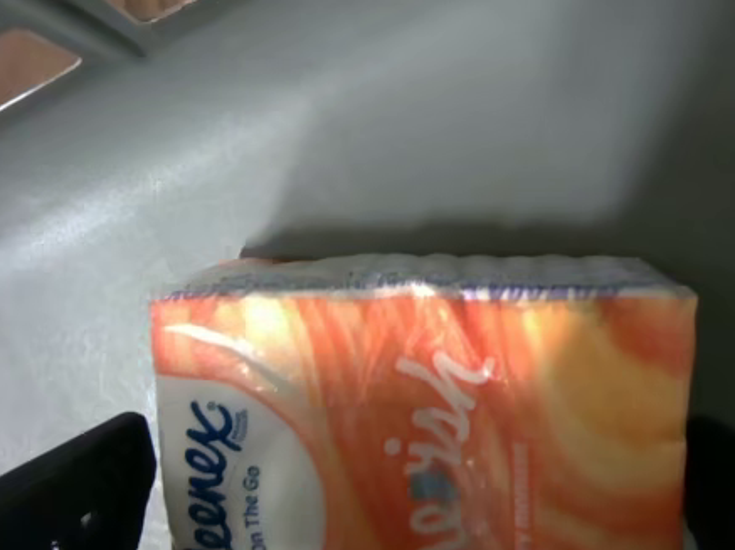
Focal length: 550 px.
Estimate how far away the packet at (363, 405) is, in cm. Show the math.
Actual span ≈ 6.7 cm
Edge pixels: (158, 405), (687, 405)
Apparent span = 687 − 158 = 529 px
Depth = focal length × actual span / apparent span = 550 × 6.7 / 529 = 7.0 cm
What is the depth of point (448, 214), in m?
0.096
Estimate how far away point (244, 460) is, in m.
0.069
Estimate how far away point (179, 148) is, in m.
0.097
